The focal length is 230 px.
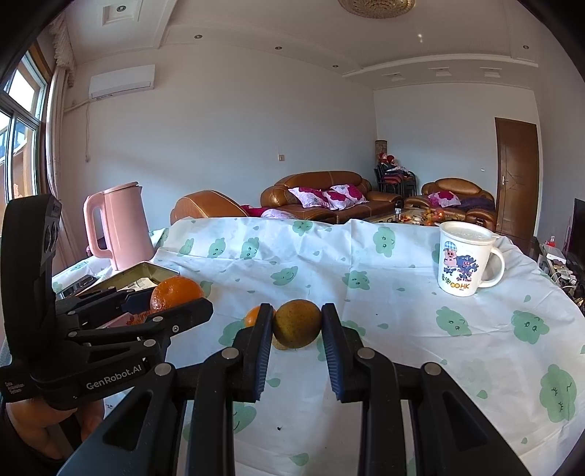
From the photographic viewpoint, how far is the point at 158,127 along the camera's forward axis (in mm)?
1893

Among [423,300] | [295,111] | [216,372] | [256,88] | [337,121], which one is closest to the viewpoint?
[216,372]

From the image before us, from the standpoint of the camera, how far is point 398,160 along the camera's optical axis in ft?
13.233

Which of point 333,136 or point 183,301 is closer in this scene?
point 183,301

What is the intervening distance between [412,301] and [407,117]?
475.7cm

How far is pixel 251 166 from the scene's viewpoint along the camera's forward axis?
2.758m

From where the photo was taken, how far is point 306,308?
0.114 m

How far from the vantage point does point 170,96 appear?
6.015 ft

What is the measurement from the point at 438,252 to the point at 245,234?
1.366 ft

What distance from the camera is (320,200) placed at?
103.37 inches

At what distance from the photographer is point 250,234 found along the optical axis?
1.676 feet

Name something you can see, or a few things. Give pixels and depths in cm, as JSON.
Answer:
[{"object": "pink kettle", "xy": [121, 229], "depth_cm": 44.2}, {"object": "white cartoon mug", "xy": [461, 263], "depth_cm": 25.7}, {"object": "cloud-print tablecloth", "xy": [402, 322], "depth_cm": 24.5}, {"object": "greenish-brown fruit", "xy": [297, 323], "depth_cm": 10.9}]

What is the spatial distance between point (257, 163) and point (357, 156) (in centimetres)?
214.4

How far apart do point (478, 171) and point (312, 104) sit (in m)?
3.129

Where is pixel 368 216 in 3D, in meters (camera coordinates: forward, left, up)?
(2.842, -0.962, 0.477)

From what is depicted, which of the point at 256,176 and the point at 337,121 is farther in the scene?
the point at 337,121

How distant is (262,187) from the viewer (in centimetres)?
293.3

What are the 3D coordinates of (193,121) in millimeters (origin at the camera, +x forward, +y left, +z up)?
(2127, 1199, 1538)
